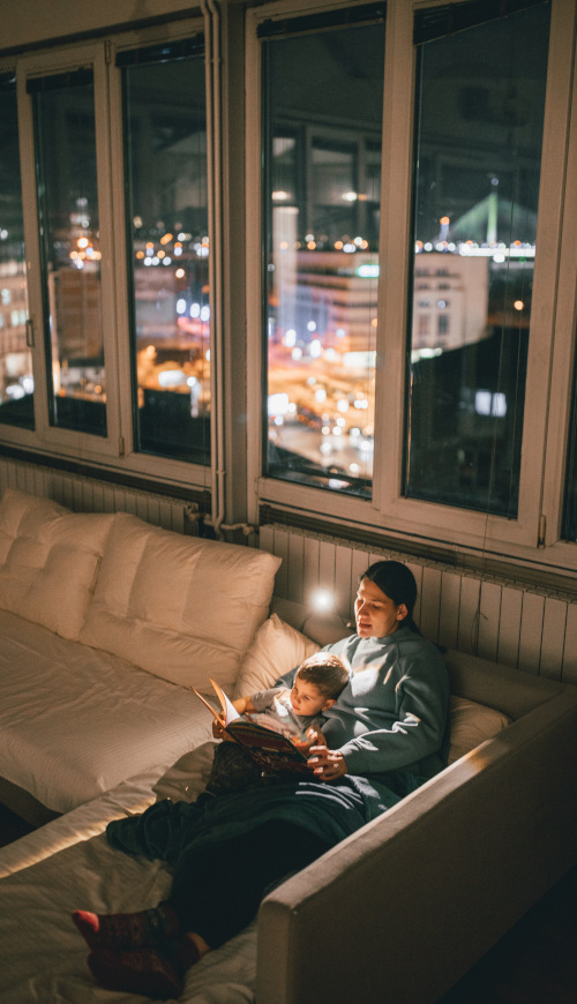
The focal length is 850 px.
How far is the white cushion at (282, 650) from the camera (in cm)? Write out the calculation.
Endpoints: (289, 625), (235, 697)
True span ≈ 28.6 cm
Span in the image = sqrt((289 - 235)^2 + (697 - 625)^2) = 90 px
Depth = focal length * true span / span in the image = 850 * 28.6 / 90 = 270.1 cm
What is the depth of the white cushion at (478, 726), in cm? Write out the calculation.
Endpoints: (452, 696), (452, 763)
True span ≈ 17.9 cm
Span in the image = 763 - 696 = 67 px
Depth = focal length * true span / span in the image = 850 * 17.9 / 67 = 227.1 cm
